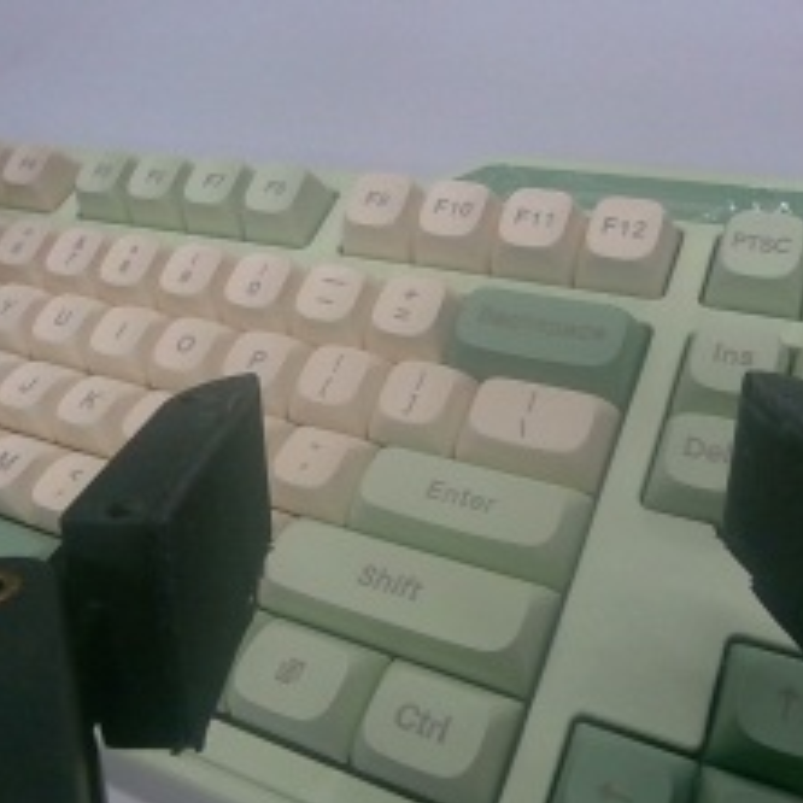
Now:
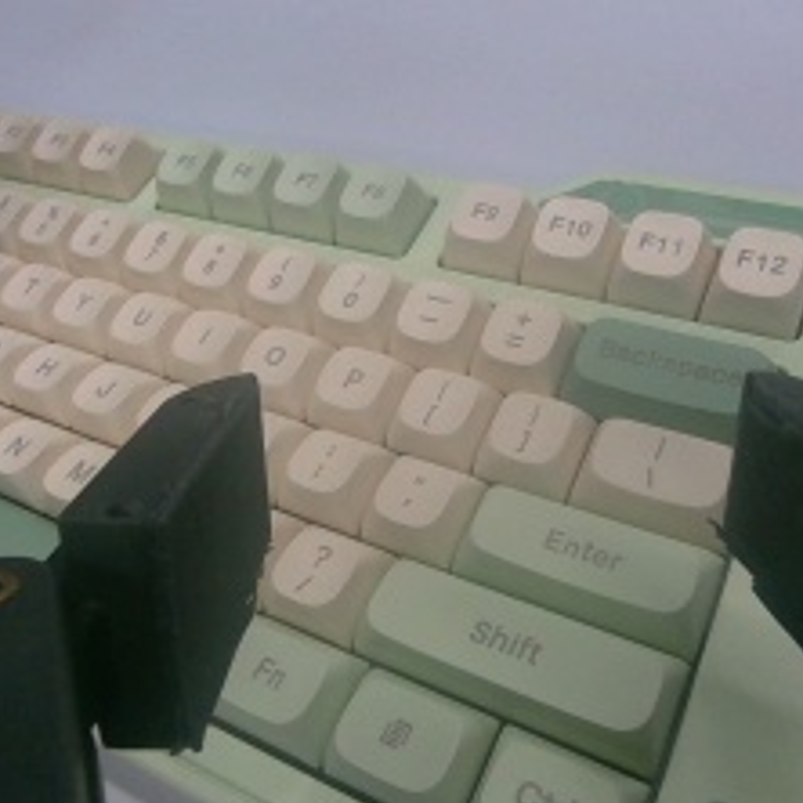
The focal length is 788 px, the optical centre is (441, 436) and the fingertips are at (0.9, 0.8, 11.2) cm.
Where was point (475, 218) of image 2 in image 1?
[367, 206]
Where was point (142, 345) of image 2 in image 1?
[63, 342]
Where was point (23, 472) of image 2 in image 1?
out of view
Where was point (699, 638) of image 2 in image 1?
[569, 569]
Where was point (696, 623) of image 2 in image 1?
[563, 555]
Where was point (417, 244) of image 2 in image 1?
[320, 234]
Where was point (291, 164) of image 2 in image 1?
[200, 167]
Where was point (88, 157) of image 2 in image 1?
[11, 172]
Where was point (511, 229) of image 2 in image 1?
[400, 213]
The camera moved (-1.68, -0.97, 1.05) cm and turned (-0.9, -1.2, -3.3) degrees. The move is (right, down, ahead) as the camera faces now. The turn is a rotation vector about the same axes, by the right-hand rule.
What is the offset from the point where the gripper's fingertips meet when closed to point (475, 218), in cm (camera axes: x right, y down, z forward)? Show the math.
In image 1: (367, 206)
Lens distortion: small
Corrected for the turn = (367, 206) rotated by (0.9, 1.2, 3.3) degrees = (397, 189)
Shift in x = 397 - 475 = -78 px
Pixels from centre = 397 - 441 = -44 px
Depth = (focal length * move right - pixels from centre * move ahead) / shift = (788 * (-1.68) - (-44) * 1.05) / (-78) = (-1323.84 - (-46.2)) / (-78) = -1277.64 / (-78) = 16.4 cm
Right of the camera = (x - centre x) * depth / focal length = (475 - 441) * 16.4 / 788 = 0.7 cm
Down from the camera = (y - centre y) * depth / focal length = (218 - 436) * 16.4 / 788 = -4.5 cm
From the fingertips = (right, down, depth) - fingertips = (0.7, -4.5, 16.4) - (0.9, 0.8, 11.2) = (-0.2, -5.3, 5.2) cm
Is that point where the fingertips would close? no
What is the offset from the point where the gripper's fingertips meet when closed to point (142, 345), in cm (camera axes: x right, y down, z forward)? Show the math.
In image 1: (63, 342)
Lens distortion: small
Corrected for the turn = (63, 342) rotated by (0.9, 1.2, 3.3) degrees = (89, 309)
Shift in x = 89 - 142 = -53 px
Pixels from centre = 89 - 441 = -352 px
Depth = (focal length * move right - pixels from centre * move ahead) / shift = (788 * (-1.68) - (-352) * 1.05) / (-53) = (-1323.84 - (-369.6)) / (-53) = -954.24 / (-53) = 18.0 cm
Right of the camera = (x - centre x) * depth / focal length = (142 - 441) * 18.0 / 788 = -6.8 cm
Down from the camera = (y - centre y) * depth / focal length = (345 - 436) * 18.0 / 788 = -2.1 cm
From the fingertips = (right, down, depth) - fingertips = (-6.8, -2.1, 18.0) - (0.9, 0.8, 11.2) = (-7.7, -2.9, 6.8) cm
Is that point where the fingertips would close? no
